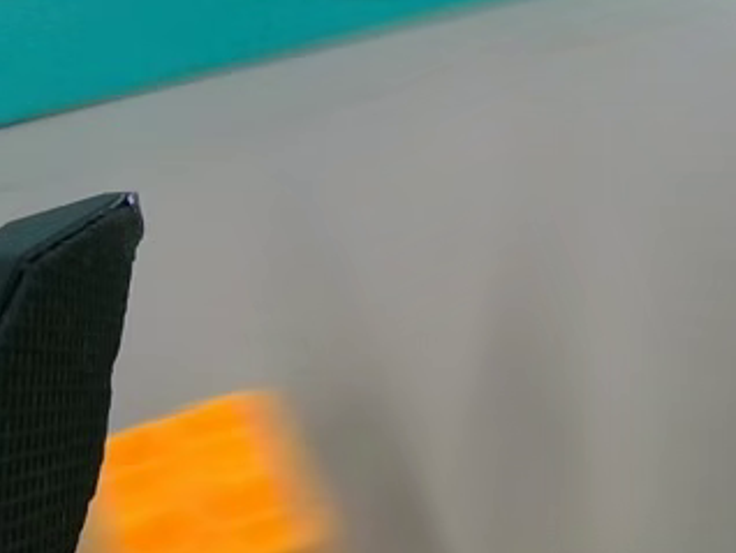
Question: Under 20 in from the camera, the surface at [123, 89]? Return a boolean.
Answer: True

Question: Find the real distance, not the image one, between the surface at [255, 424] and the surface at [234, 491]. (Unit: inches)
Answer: 0.5

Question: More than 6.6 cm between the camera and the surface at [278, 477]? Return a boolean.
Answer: True

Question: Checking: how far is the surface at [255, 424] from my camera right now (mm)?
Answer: 151

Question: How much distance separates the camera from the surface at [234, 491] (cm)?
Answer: 14.3

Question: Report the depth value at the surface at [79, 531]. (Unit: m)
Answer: 0.084

